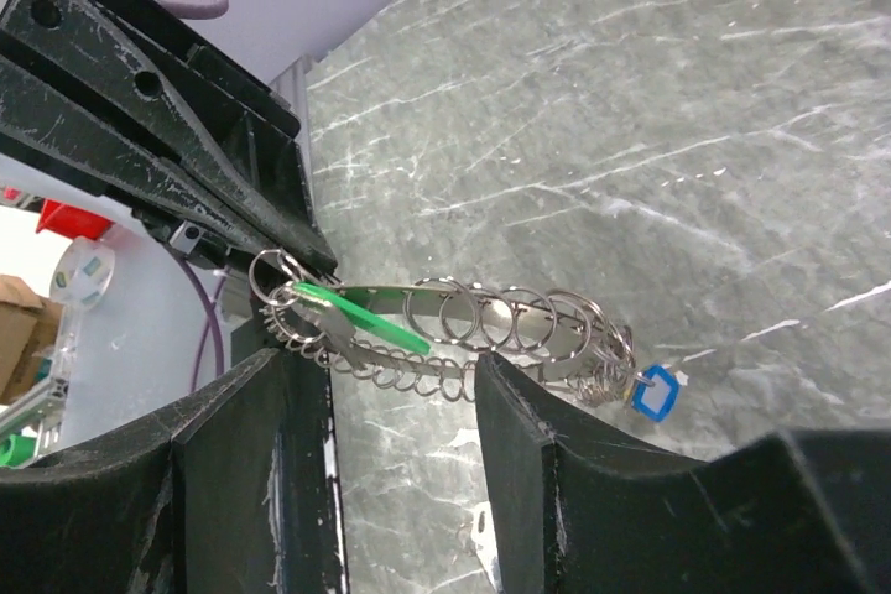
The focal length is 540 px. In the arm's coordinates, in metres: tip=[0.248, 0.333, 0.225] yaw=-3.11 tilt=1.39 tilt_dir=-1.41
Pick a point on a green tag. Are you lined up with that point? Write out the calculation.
Green tag: at (318, 291)
Where the gripper would land if lowered straight down: (615, 469)
Gap right in the image: about -0.018 m
Gap up in the image: about 0.025 m
Image right, in the arm's axes = (cos(yaw), sin(yaw)) = (cos(-3.11), sin(-3.11)) = (-1.000, -0.032)
Image up, in the arm's axes = (-sin(yaw), cos(yaw)) = (0.032, -1.000)
Move = gap right * image right + gap up * image up = -0.018 * (-1.000, -0.032) + 0.025 * (0.032, -1.000) = (0.019, -0.024) m
Target = tip + move = (0.248, 0.333) + (0.019, -0.024) = (0.267, 0.309) m
Distance to move = sqrt(0.019^2 + (-0.024)^2) = 0.031 m
Lined up (within 0.02 m)? 0.031 >= 0.02, so no
